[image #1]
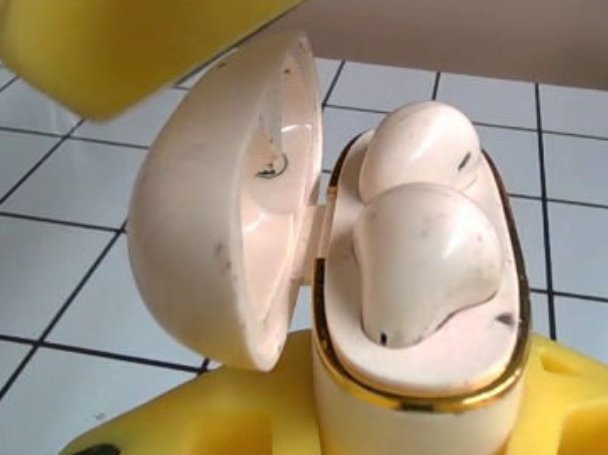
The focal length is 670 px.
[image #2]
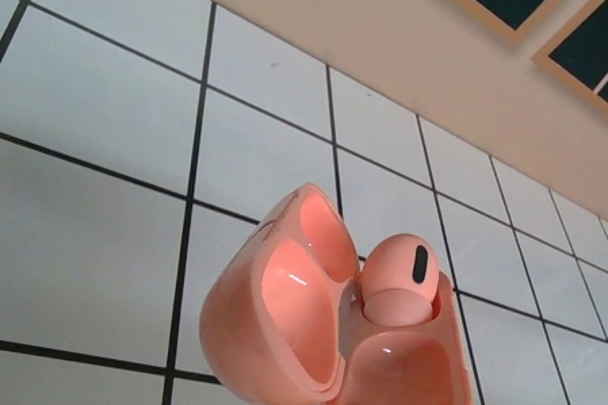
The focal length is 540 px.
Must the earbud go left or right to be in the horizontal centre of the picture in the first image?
left
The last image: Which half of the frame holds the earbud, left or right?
right
